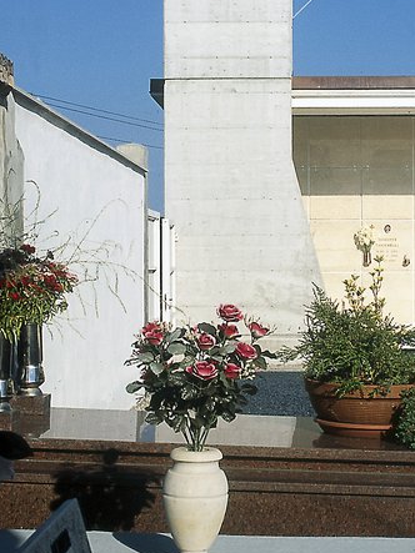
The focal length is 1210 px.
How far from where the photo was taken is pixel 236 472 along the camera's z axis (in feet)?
20.1

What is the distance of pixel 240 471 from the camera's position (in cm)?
611

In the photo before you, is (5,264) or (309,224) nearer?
(5,264)

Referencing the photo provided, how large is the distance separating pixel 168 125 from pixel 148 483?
487 inches

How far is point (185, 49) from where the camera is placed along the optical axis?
59.6 ft

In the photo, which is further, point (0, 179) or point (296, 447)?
point (0, 179)

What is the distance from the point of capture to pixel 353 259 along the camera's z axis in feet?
69.3

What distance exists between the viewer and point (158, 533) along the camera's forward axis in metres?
6.10

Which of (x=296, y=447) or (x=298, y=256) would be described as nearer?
(x=296, y=447)

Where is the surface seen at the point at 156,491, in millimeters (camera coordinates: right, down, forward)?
(-257, 1090, 6147)

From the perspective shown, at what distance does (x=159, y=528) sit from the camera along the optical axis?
6180mm

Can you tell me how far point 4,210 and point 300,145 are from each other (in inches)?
542

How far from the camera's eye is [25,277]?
6727 mm

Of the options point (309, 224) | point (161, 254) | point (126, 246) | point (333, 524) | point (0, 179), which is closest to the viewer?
point (333, 524)

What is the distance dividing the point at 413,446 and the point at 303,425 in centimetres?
90

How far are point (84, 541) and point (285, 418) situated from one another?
3.81m

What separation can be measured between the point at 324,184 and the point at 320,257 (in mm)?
1294

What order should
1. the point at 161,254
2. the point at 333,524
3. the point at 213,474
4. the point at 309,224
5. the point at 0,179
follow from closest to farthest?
the point at 213,474, the point at 333,524, the point at 0,179, the point at 161,254, the point at 309,224

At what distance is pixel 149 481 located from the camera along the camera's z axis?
6150mm

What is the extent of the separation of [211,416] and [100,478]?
1.37 meters

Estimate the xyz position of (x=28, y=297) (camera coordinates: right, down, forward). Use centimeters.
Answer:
(-100, 12, 673)

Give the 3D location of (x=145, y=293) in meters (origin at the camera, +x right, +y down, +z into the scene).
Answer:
(-0.71, 0.20, 13.78)

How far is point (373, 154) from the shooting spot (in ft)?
69.2
